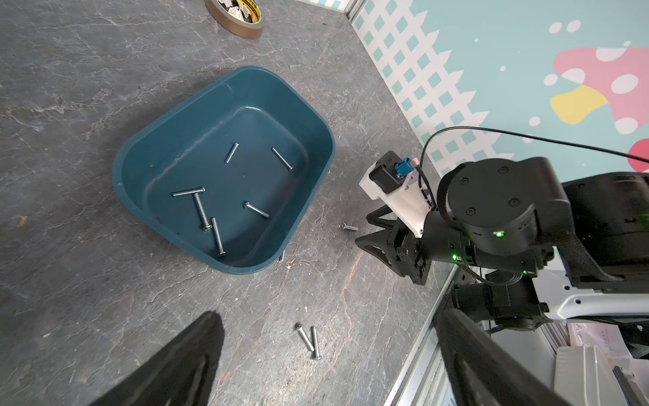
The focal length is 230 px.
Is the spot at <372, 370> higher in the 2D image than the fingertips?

No.

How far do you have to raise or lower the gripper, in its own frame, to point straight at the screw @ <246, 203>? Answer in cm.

It's 5.1 cm down in the gripper's frame.

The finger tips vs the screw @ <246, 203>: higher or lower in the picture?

The finger tips are lower in the picture.

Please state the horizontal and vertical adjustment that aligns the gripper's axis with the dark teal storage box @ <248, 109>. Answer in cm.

It's 11.9 cm left and 4.4 cm up.

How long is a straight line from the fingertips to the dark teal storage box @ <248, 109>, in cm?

I'd put it at 32.9 cm.

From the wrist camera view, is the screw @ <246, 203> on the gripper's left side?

yes

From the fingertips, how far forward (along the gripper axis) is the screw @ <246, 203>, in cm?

Approx. 19.5 cm.

